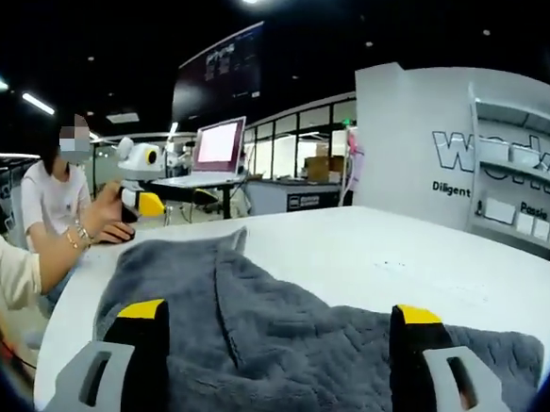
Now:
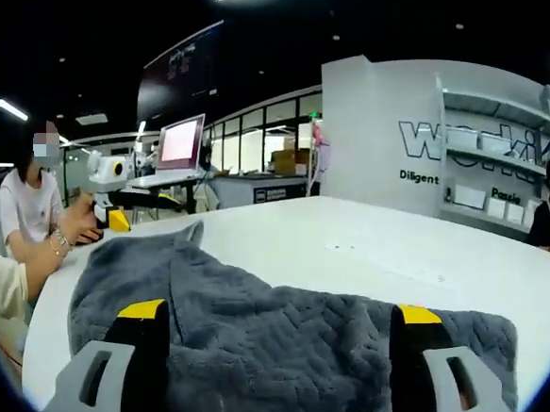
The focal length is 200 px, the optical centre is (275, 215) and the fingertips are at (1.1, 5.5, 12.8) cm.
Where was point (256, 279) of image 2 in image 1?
[314, 297]
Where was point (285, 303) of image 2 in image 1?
[344, 323]
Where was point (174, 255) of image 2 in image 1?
[219, 265]
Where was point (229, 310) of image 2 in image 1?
[287, 332]
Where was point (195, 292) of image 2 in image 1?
[250, 311]
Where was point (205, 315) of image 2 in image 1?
[261, 337]
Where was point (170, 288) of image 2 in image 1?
[218, 305]
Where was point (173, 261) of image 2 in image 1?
[218, 272]
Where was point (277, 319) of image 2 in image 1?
[338, 341]
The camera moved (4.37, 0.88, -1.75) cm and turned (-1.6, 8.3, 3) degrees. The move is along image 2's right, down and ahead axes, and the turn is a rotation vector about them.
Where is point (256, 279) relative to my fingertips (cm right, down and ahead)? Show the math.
Same point in image 1: (314, 297)
Lens distortion: too large to triangulate
Estimated depth ≈ 25.1 cm
Right of the camera ≈ -2.6 cm
Down from the camera ≈ 8.3 cm
From the fingertips = (right, down, depth) − fingertips = (-2.6, 8.3, 25.1) − (1.1, 5.5, 12.8) = (-3.7, 2.8, 12.3) cm
Between the fingers? no
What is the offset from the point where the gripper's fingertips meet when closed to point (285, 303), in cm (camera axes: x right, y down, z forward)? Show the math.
Same point in image 1: (344, 323)
Lens distortion: too large to triangulate
Estimated depth ≈ 21.6 cm
Right of the camera ≈ 1.1 cm
Down from the camera ≈ 10.1 cm
From the fingertips = (right, down, depth) − fingertips = (1.1, 10.1, 21.6) − (1.1, 5.5, 12.8) = (0.0, 4.6, 8.8) cm
Between the fingers? no
